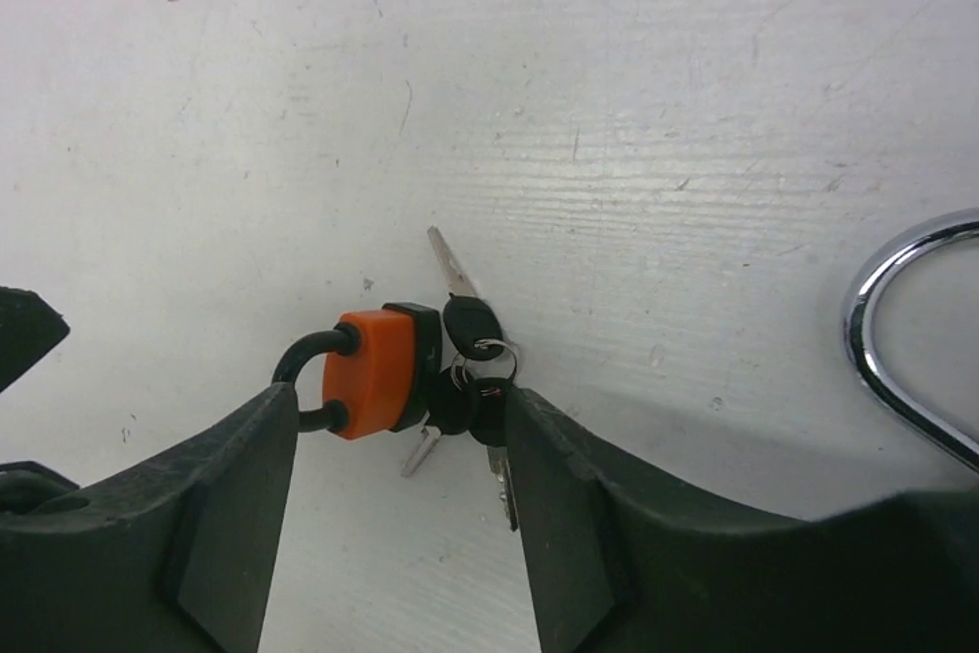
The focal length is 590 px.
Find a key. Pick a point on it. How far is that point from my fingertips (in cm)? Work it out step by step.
Where the fingertips would meet: at (399, 398), depth ≈ 14.9 cm
Key: at (469, 319), depth ≈ 20.7 cm
Ahead = object depth - fingertip depth = 20.7 - 14.9 = 5.8 cm
Right of the fingertips ≈ 2.3 cm
Down from the fingertips ≈ -2.0 cm
Distance = sqrt(ahead^2 + right^2 + down^2) = sqrt(5.8^2 + 2.3^2 + (-2.0)^2) = 6.6 cm
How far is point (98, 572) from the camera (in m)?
0.054
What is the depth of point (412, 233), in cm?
22.5
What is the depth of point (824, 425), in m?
0.157
